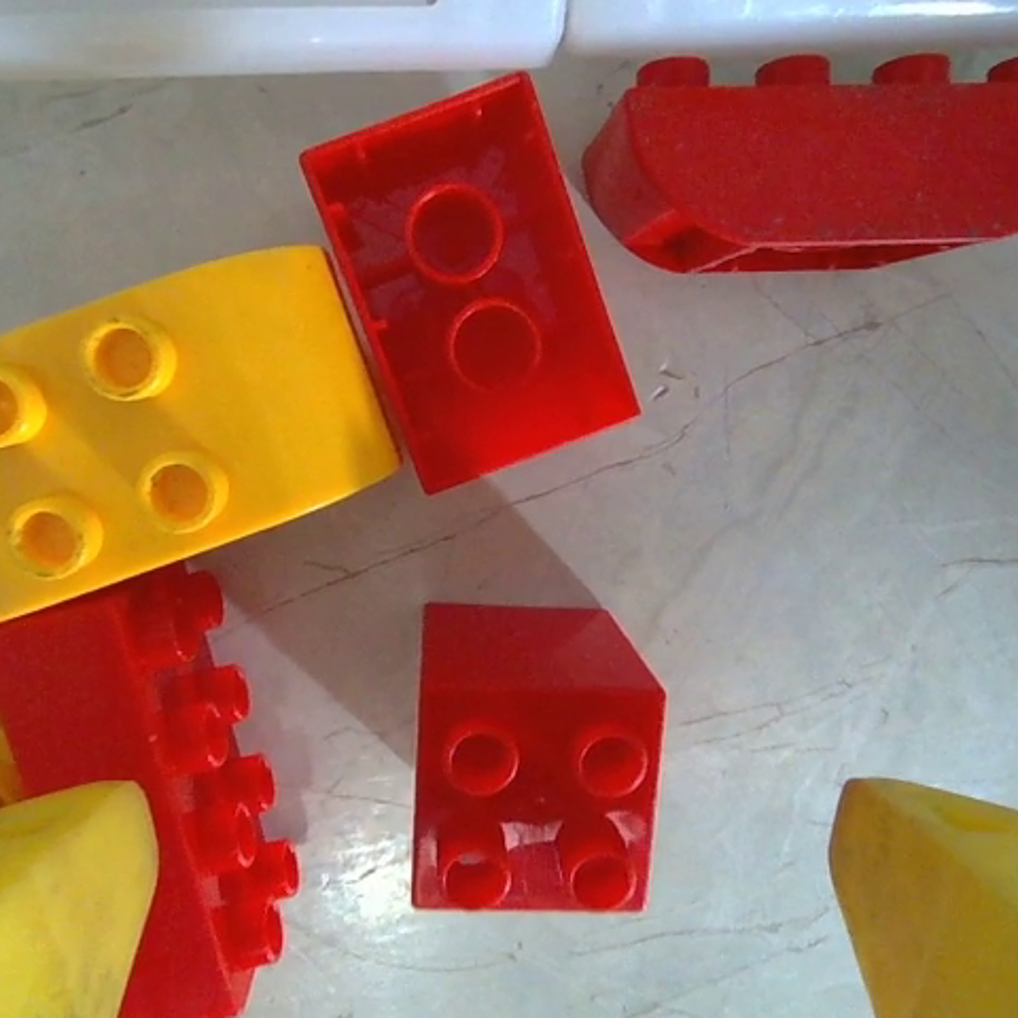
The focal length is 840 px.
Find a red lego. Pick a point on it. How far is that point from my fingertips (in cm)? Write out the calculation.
Where the fingertips would meet: pixel (490, 827), depth ~ 9.3 cm
Red lego: pixel (533, 756), depth ~ 10.4 cm
Ahead = object depth - fingertip depth = 10.4 - 9.3 = 1.1 cm
Right of the fingertips ~ 0.5 cm
Down from the fingertips ~ -0.5 cm
Straight-line distance = sqrt(ahead**2 + right**2 + down**2) = sqrt(1.1**2 + 0.5**2 + (-0.5)**2) = 1.3 cm
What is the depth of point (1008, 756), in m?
0.153
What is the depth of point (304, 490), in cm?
10.1
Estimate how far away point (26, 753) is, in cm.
10.9
